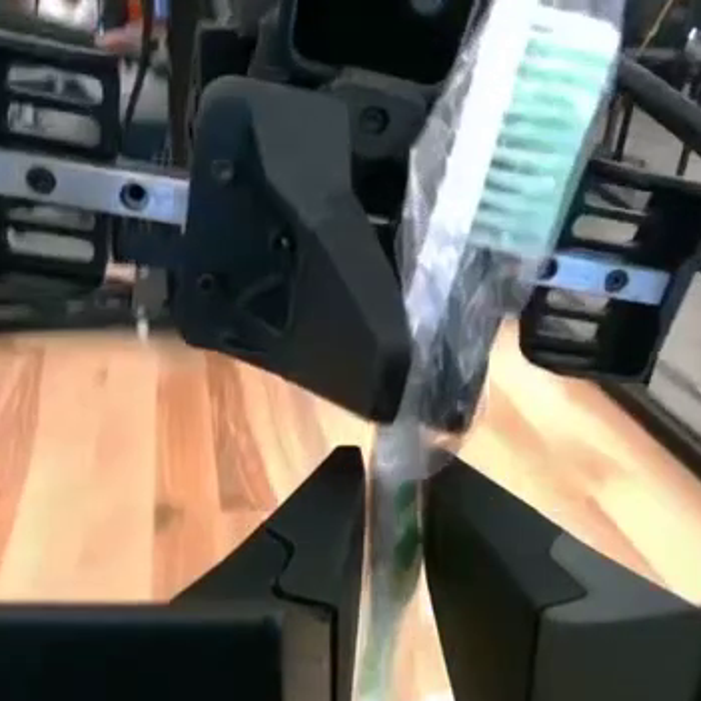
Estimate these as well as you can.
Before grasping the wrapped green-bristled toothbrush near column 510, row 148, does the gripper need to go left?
no
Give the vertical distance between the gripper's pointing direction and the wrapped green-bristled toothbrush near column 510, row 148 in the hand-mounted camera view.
up 2.0 inches
